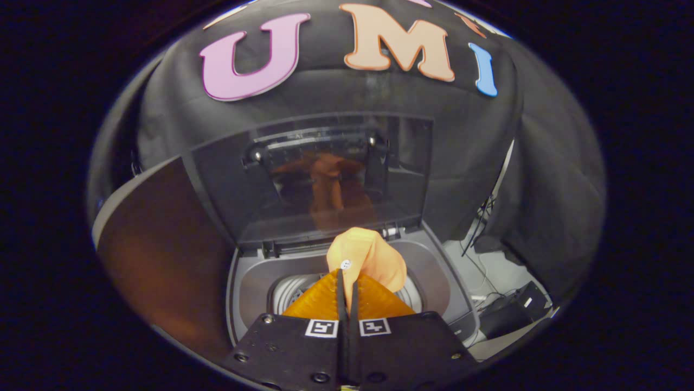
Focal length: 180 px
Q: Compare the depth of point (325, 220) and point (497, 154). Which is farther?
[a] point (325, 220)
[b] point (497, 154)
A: b
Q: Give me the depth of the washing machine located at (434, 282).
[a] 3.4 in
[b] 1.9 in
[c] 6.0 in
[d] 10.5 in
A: d
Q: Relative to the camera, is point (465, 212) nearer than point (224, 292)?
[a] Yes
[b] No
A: b
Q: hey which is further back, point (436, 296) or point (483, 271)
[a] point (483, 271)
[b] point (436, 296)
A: a
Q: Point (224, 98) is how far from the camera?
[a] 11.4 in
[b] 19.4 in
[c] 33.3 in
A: a
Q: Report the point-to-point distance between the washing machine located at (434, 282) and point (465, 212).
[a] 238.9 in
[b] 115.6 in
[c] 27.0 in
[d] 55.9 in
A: c
